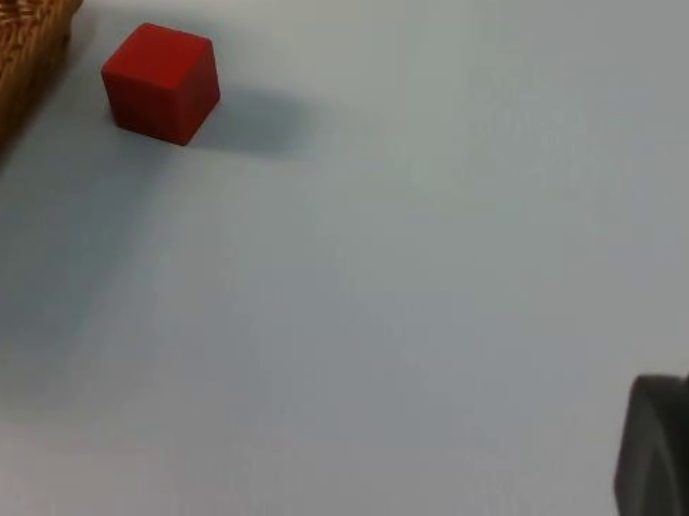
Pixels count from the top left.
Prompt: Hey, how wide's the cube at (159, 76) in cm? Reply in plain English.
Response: Looks like 7.3 cm.

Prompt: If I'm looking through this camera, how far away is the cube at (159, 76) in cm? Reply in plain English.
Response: I'd estimate 49.7 cm.

